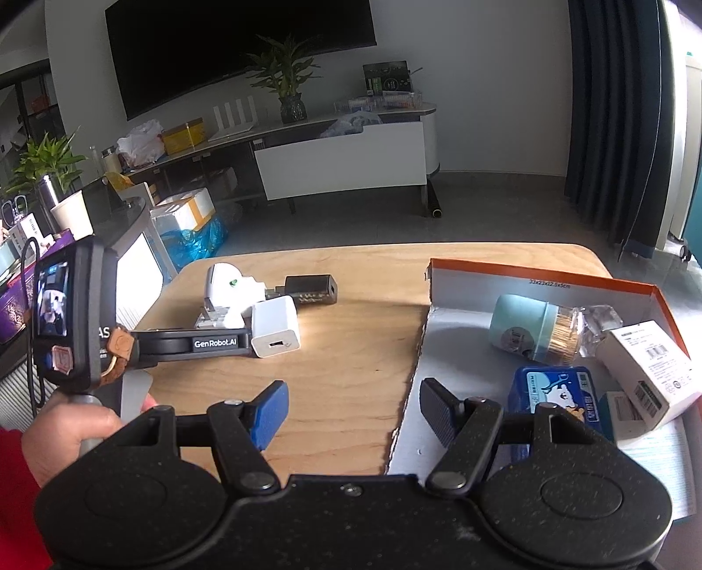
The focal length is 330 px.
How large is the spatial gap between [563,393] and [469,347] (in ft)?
0.31

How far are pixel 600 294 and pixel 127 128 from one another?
7.066 ft

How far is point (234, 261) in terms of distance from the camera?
42.7cm

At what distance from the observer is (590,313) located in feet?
0.73

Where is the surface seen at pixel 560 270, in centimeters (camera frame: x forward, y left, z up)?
(31.7, -23.7, 4.2)

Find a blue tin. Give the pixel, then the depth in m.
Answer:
(557, 390), 0.172 m

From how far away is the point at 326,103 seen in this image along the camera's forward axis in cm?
126.1

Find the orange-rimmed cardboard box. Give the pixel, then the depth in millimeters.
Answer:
(544, 280), 242 millimeters

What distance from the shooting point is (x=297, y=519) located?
1.82 inches

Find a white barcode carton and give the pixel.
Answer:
[649,368]

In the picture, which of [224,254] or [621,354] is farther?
[224,254]

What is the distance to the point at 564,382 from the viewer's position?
0.573 feet

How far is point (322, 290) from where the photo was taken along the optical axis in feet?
0.99

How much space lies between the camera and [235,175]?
130.2 centimetres

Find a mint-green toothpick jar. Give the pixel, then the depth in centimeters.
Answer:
[522,324], 21.3 centimeters

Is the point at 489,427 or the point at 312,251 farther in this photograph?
the point at 312,251

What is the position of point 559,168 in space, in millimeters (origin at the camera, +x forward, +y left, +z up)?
(1290, -1036, 696)

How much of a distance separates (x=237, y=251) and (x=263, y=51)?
0.90m

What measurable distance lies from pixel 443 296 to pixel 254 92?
1.45 m

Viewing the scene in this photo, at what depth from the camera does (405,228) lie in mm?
1201

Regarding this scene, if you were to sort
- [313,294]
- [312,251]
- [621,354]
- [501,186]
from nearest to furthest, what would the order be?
[621,354]
[313,294]
[312,251]
[501,186]
